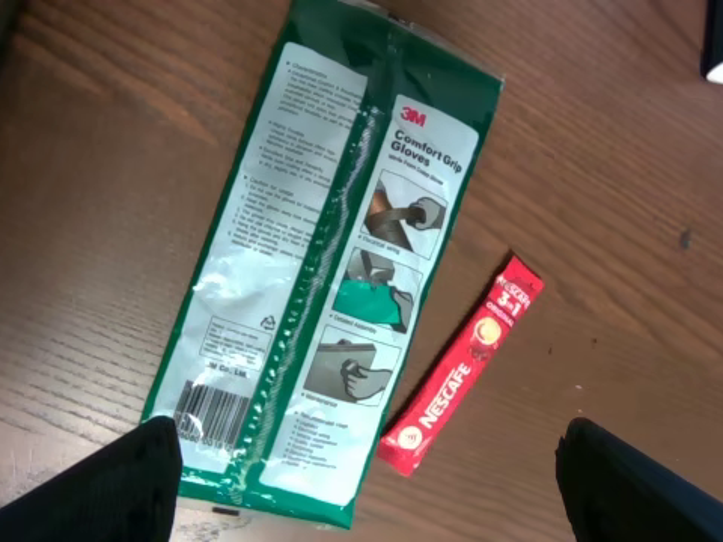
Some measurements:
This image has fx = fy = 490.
1. If you push the barcode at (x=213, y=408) toward the centre of the photo, on which side of it are you, right or left? Format: JSON
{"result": "left"}
2. If the wrist camera were aimed at the barcode, which way should it pan to aim at the green packet at (x=372, y=112), right or left? Format: JSON
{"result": "right"}
